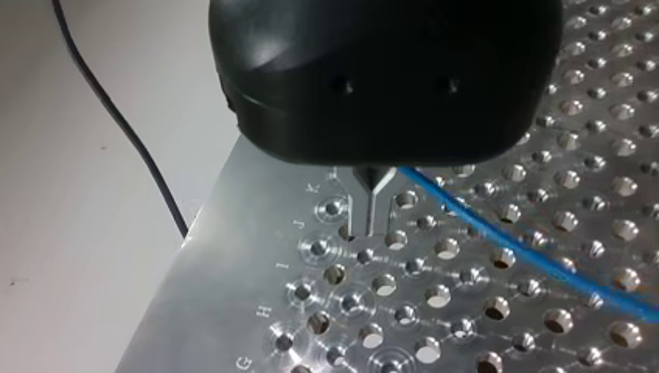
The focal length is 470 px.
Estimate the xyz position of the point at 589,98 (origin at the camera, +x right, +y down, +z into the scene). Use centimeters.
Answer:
(11.3, -4.6, 21.1)

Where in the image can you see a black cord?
(128, 132)

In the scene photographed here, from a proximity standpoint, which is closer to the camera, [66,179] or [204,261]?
[204,261]

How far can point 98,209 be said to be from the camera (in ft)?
3.585

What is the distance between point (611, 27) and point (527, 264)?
14.1 centimetres

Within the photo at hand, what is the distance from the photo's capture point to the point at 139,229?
1.035 m

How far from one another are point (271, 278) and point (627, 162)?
5.91 inches

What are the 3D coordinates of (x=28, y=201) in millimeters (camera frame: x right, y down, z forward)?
(-740, 0, 1145)

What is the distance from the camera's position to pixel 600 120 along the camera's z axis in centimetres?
20.3

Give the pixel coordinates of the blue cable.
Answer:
[527,257]

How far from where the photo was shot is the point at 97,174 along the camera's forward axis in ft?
3.783

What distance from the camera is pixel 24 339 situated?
0.931 m

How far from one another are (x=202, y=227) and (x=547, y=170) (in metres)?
0.150

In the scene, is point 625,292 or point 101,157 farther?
point 101,157

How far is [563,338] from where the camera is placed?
158mm

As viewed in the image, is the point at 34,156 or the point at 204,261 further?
the point at 34,156

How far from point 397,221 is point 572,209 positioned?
67 mm

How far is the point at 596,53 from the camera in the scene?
0.739ft

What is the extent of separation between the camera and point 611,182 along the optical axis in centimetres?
18.6
